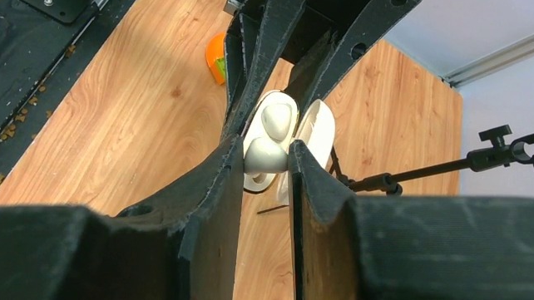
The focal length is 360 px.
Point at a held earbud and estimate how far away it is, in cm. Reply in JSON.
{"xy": [262, 151], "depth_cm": 13.8}
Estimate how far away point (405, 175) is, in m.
0.414
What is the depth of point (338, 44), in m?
0.184
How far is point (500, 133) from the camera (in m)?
0.322
